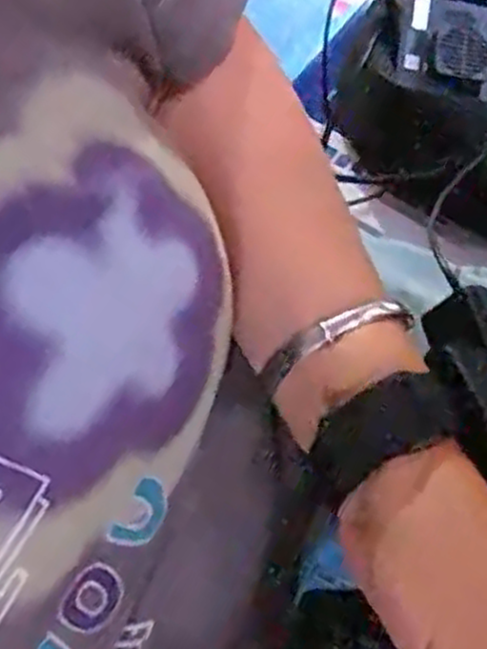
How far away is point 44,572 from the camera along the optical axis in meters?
0.217

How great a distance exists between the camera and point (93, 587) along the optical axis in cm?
23.7

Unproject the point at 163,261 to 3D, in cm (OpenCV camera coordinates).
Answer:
(-2.2, -1.9, 22.8)

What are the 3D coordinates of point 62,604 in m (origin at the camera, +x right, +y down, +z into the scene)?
(-0.045, 0.071, 0.229)

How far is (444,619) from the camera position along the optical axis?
240 millimetres

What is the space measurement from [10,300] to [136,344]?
38 millimetres

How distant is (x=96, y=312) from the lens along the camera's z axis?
212 millimetres

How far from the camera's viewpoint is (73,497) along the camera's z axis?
0.217 m

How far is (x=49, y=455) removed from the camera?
8.25 inches

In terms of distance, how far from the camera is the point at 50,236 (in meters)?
0.203

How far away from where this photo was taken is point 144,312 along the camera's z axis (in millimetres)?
223

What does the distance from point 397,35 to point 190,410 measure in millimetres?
405

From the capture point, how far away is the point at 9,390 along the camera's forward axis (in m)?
0.199

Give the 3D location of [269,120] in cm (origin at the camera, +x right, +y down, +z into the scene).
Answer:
(1.0, -8.1, 29.5)
